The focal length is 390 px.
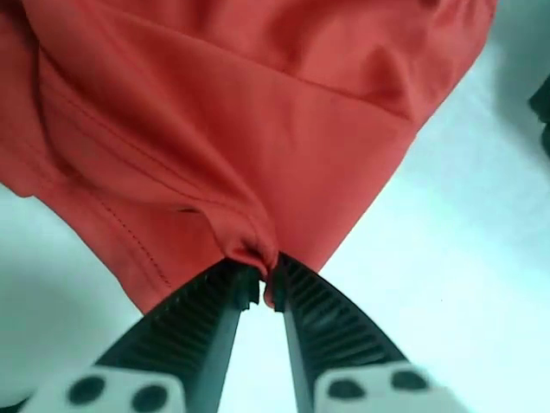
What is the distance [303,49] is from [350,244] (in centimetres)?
8.2

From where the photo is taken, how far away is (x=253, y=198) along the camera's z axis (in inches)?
5.83

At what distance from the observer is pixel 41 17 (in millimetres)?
132

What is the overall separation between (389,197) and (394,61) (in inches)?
2.18

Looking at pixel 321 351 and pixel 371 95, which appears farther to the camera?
pixel 371 95

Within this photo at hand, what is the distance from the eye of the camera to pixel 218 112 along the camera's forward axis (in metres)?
0.14

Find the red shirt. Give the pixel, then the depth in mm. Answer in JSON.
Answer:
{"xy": [239, 111], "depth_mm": 146}

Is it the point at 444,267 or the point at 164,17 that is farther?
the point at 444,267

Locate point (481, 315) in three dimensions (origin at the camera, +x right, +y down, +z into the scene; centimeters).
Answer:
(9.9, 5.2, 18.6)

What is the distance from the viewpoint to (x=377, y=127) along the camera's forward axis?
15.5 cm

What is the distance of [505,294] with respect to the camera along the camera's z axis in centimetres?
18.5

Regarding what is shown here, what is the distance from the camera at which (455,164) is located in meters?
0.17

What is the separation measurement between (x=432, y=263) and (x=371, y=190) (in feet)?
0.17

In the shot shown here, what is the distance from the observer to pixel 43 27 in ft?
0.43

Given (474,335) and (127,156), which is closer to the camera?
(127,156)

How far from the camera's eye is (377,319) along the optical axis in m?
0.18

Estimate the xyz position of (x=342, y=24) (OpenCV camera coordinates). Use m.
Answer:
(0.026, -0.070, 0.149)

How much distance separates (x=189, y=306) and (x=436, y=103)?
0.12 meters
